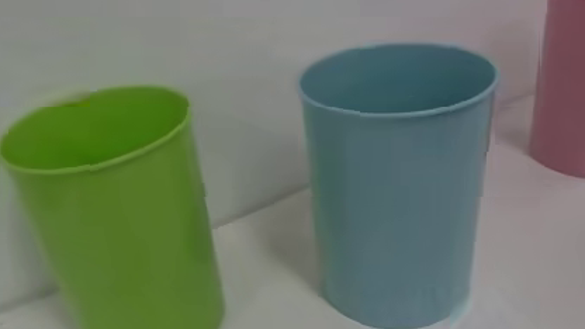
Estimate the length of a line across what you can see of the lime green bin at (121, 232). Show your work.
Physical size: about 14.5 cm
Opposite edges: (41, 246), (207, 215)
Size in pixels = sqrt((207 - 41)^2 + (246 - 215)^2) = 169 px
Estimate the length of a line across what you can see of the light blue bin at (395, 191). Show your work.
Physical size: about 14.5 cm
Opposite edges: (311, 186), (483, 186)
Size in pixels = 483 - 311 = 172 px
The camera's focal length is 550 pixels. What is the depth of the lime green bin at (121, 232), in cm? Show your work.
Depth = focal length * physical size / size in pixels = 550 * 14.5 / 169 = 47.2 cm
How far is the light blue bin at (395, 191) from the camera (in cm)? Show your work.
Depth = focal length * physical size / size in pixels = 550 * 14.5 / 172 = 46.4 cm
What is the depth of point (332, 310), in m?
0.56
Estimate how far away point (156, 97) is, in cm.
52.4
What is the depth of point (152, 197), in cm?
43.6
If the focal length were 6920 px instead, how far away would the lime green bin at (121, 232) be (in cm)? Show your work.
Depth = focal length * physical size / size in pixels = 6920 * 14.5 / 169 = 593.7 cm
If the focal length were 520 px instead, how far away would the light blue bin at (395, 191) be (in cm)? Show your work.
Depth = focal length * physical size / size in pixels = 520 * 14.5 / 172 = 43.8 cm
